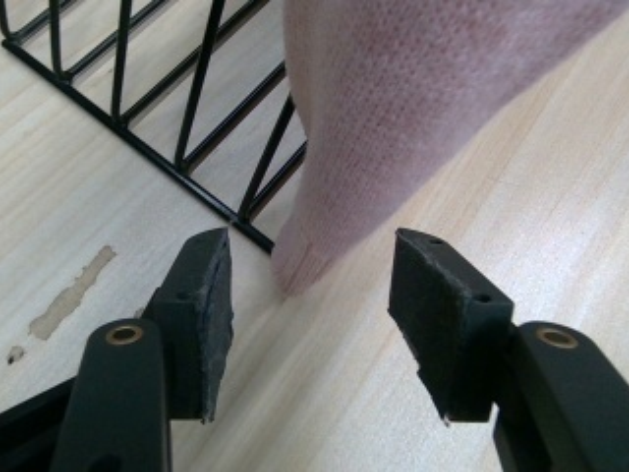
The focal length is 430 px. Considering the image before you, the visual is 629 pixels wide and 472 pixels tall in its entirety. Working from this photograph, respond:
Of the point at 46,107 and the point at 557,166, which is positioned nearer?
the point at 46,107

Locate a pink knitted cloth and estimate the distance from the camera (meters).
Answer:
[390,118], 0.070 meters

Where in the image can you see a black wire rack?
[156,109]

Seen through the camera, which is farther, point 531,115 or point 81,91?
point 531,115

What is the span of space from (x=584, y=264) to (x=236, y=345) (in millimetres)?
141

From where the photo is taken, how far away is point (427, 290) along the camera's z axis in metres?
0.09

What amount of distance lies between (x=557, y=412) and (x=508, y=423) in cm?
1.7

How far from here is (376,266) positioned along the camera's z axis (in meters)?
0.17

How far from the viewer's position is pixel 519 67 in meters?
0.07

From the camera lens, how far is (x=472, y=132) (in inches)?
3.05

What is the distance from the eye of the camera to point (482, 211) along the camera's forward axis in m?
0.18

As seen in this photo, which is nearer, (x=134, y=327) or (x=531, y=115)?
(x=134, y=327)

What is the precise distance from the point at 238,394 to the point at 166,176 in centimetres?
8.6

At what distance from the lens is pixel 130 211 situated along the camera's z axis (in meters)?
0.16

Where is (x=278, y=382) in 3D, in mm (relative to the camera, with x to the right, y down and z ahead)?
(-13, 51, 148)

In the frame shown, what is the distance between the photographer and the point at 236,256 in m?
0.16

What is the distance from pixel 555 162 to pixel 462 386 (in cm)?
15.0

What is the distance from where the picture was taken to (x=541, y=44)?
0.205 feet

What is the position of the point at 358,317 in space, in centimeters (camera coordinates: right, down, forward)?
(1.6, 3.0, 15.9)
